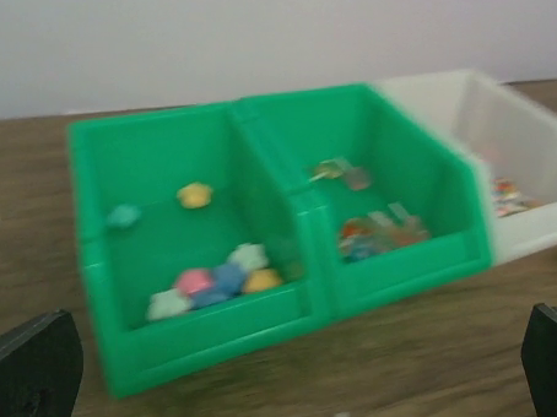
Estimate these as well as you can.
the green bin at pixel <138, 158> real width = 12.1 cm
